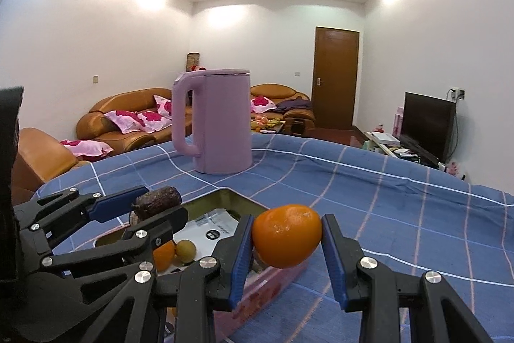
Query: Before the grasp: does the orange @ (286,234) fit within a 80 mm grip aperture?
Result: Yes
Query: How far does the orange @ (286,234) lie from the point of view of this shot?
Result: Approx. 10.2 cm
